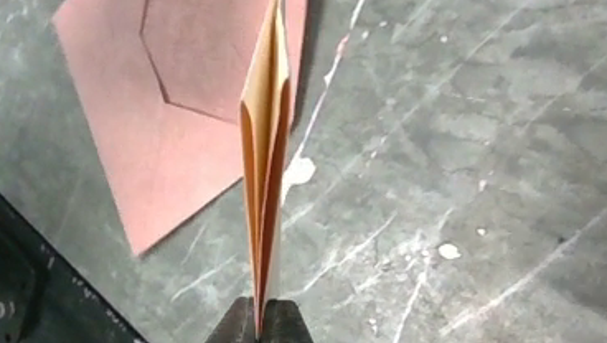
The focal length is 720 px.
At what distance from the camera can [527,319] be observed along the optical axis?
257 mm

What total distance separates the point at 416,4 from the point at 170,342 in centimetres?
21.1

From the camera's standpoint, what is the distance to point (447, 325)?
0.904 feet

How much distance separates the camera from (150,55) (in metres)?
0.385

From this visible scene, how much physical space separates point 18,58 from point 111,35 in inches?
3.85

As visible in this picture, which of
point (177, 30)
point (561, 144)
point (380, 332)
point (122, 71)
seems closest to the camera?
point (561, 144)

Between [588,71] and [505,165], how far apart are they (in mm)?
43

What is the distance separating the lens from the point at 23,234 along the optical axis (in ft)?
1.498

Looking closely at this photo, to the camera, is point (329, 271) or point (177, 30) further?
point (177, 30)

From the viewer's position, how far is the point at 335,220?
310 mm

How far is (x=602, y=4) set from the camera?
0.246 m

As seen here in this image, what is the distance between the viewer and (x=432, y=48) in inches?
11.22

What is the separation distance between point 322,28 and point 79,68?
0.176 m

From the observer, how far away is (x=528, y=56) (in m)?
0.261

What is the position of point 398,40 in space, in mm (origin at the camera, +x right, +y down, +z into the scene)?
(38, -52, 294)

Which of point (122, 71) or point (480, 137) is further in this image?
point (122, 71)

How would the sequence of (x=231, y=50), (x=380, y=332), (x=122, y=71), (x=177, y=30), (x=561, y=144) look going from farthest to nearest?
1. (x=122, y=71)
2. (x=177, y=30)
3. (x=231, y=50)
4. (x=380, y=332)
5. (x=561, y=144)

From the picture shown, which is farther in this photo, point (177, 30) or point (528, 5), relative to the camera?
point (177, 30)

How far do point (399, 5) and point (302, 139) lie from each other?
0.071 m

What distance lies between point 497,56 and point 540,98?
0.023 metres

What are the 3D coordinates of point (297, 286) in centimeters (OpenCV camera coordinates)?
(-0.3, 5.2, 32.1)

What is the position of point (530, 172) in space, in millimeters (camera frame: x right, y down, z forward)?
(82, 1, 259)

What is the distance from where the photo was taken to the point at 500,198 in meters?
0.265
